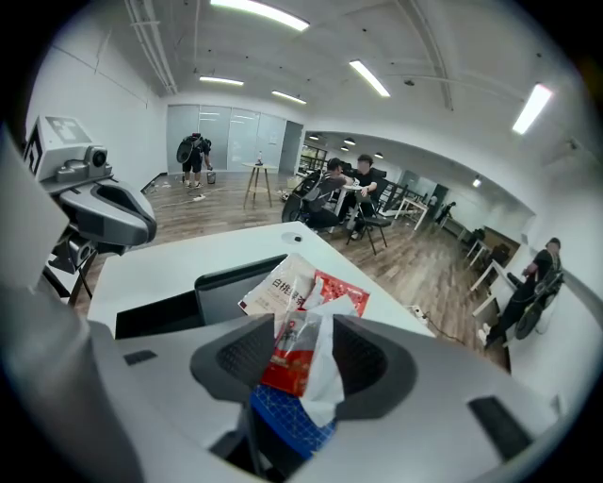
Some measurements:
What's the difference between how far the point at 221,152 is and how far the point at 311,288 is from the camera? Use a full sentence. From the camera, the point at 221,152 is more distant than the point at 311,288 by 380 centimetres.
distance from camera to the point at 428,308? Use a full sentence. From the viewpoint of this photo, the point at 428,308 is 121 centimetres away.
Can you tell how far the point at 293,319 is from the camera? Use a full sentence. The distance between the camera and the point at 293,319 comes out to 13 centimetres.
What's the camera's distance to the point at 207,227? Use a full sentence. The depth of the point at 207,227 is 164 centimetres.
Which is further off, the point at 400,286 or the point at 289,141? Use a full sentence. Between the point at 400,286 and the point at 289,141, the one lying at greater depth is the point at 289,141.
So how far is the point at 221,152 from the point at 207,227? Use a full sentence. The point at 207,227 lies at a distance from the point at 221,152 of about 402 centimetres.
